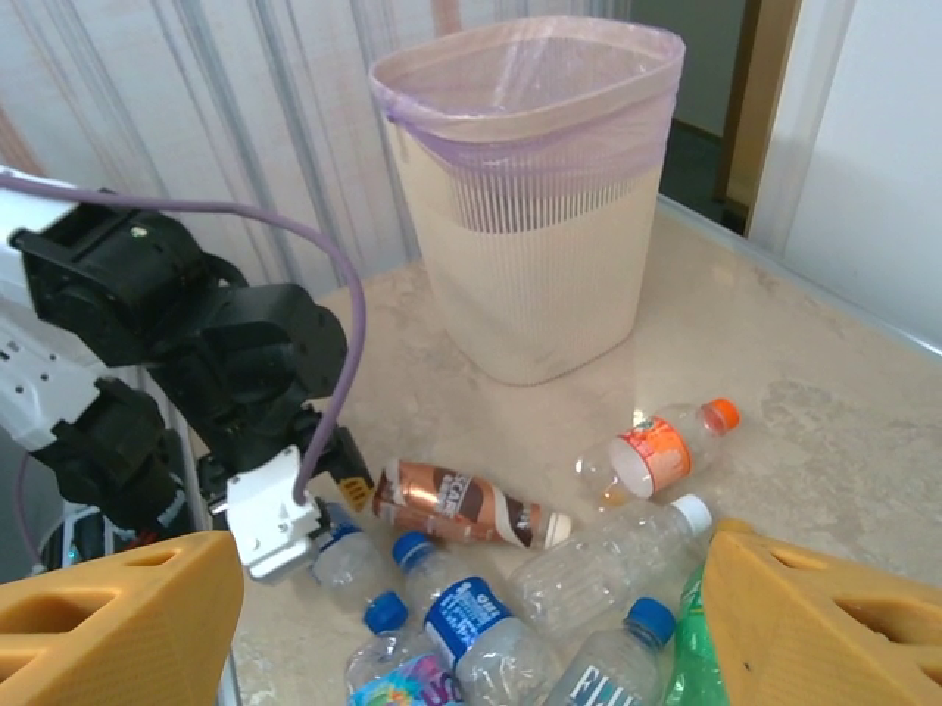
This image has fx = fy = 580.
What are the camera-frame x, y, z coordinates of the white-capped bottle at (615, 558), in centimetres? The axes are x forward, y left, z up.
[44.0, -11.3, -15.9]
